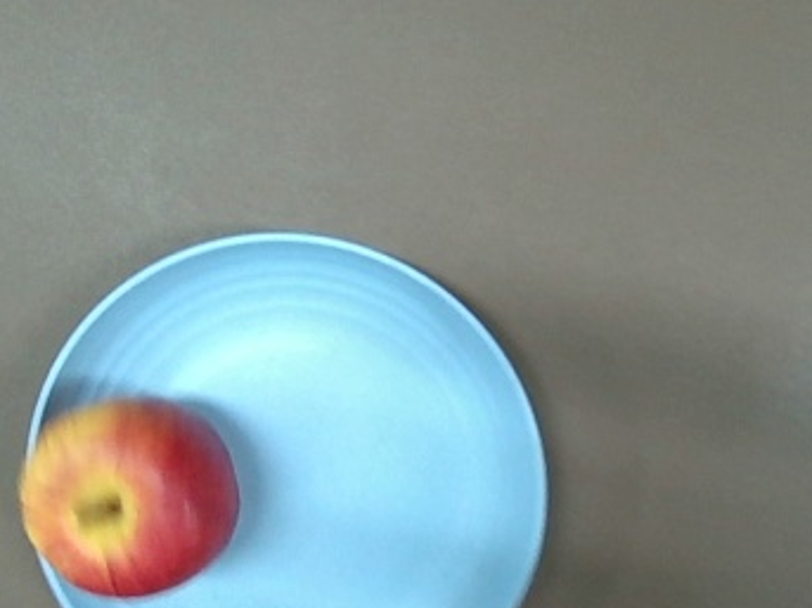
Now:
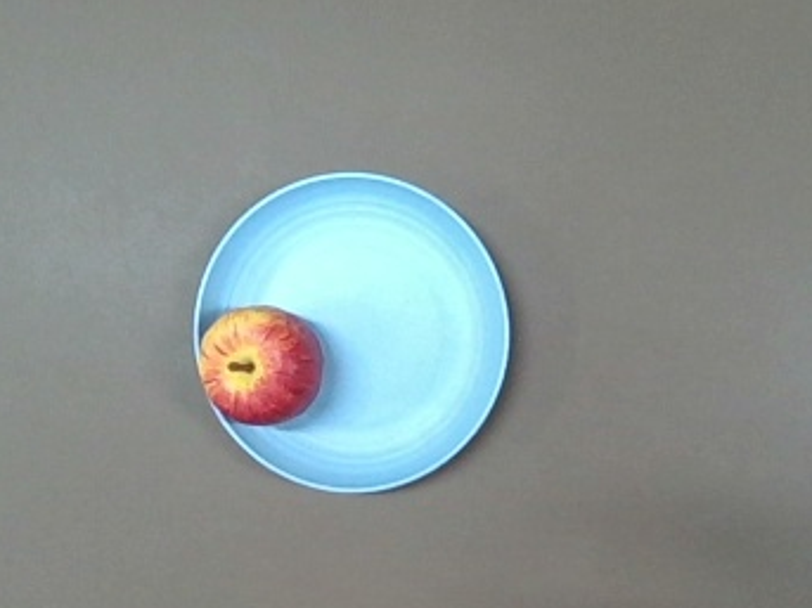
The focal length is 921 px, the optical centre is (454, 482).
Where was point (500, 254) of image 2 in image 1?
[535, 369]
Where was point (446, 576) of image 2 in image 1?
out of view
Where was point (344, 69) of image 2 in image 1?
[299, 43]
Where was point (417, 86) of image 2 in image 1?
[421, 83]
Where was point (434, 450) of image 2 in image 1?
out of view
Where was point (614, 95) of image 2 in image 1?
[740, 130]
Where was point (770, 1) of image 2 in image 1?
out of view
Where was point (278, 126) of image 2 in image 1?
[181, 131]
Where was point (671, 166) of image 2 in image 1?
out of view
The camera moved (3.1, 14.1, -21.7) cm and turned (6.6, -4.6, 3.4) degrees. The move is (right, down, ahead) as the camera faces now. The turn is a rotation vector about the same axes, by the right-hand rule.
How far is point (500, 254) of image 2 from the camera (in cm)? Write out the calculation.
In image 1: (535, 369)
Lens distortion: small
Corrected for the turn = (535, 369) rotated by (-6.6, 4.6, -3.4) degrees = (606, 468)
Disparity in y = 468 - 254 = 214 px
Pixels from centre = 468 - 482 = -14 px
Depth = (focal length · move down - pixels from centre · move ahead) / disparity = (921 · 14.1 - (-14) · (-21.7)) / 214 = (12986.1 - 303.8) / 214 = 12682.3 / 214 = 59.3 cm
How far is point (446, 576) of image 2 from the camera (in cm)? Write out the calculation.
In image 1: out of view, so can't triangulate
Depth ≈ 61.4 cm
